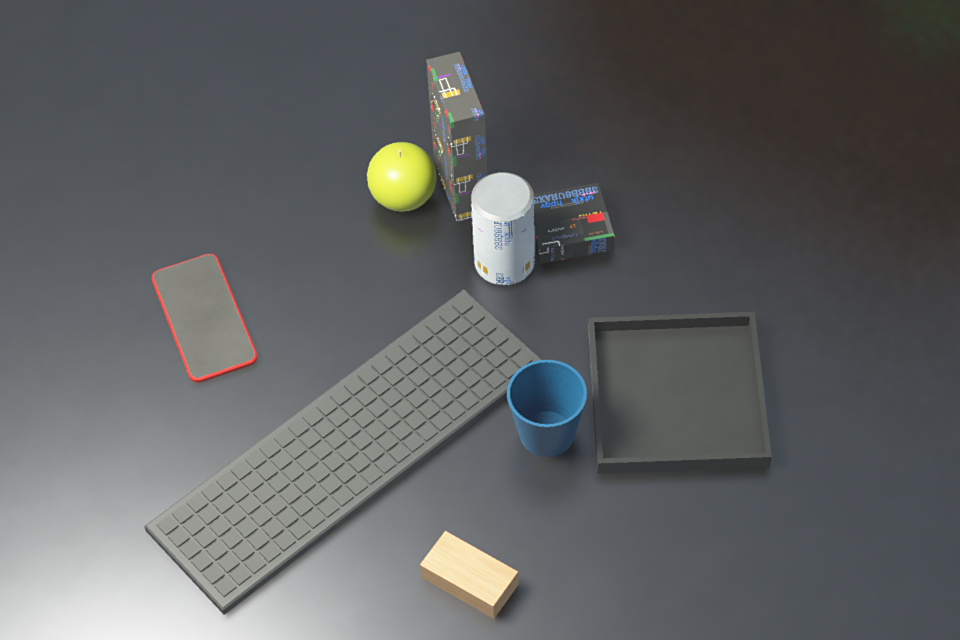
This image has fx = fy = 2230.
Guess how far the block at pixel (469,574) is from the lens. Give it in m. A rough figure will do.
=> roughly 2.2 m
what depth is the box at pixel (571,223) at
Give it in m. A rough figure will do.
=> roughly 2.4 m
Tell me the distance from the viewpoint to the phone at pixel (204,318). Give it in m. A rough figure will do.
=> roughly 2.4 m
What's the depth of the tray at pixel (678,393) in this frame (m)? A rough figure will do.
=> roughly 2.3 m
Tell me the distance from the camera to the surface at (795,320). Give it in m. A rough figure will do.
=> roughly 2.4 m
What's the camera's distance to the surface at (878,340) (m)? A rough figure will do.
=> roughly 2.4 m
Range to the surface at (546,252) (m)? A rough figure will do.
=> roughly 2.4 m
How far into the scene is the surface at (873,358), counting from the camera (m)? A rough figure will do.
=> roughly 2.4 m
